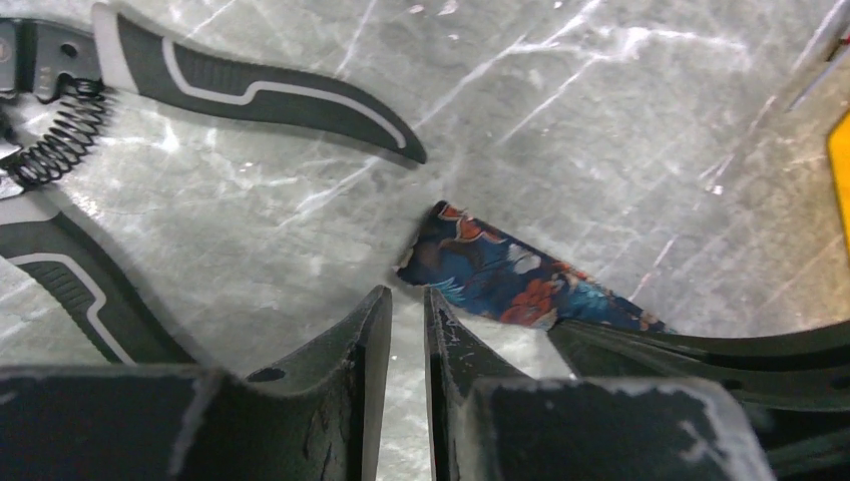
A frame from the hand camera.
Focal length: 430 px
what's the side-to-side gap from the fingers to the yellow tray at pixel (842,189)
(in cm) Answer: From here, 31 cm to the right.
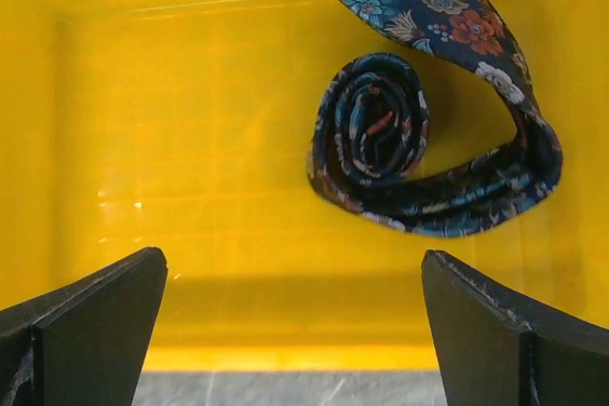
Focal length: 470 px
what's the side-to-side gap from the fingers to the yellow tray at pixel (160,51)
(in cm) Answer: From here, 10 cm to the left.
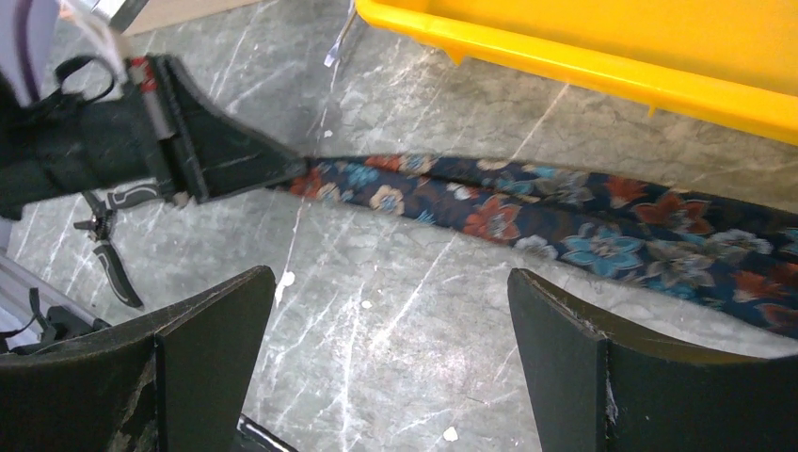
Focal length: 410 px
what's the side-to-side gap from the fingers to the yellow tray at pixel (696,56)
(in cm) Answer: From here, 17 cm to the right.
